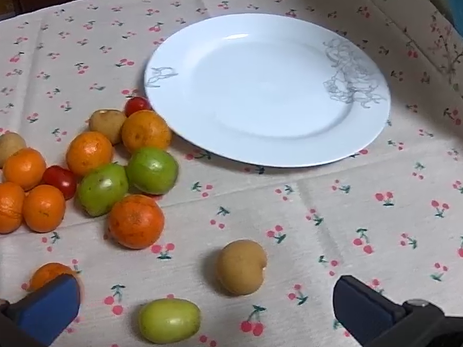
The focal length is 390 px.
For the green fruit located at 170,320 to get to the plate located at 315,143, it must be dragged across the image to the right.
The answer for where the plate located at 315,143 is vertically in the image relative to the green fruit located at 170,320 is up.
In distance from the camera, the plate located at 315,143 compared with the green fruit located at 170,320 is farther.
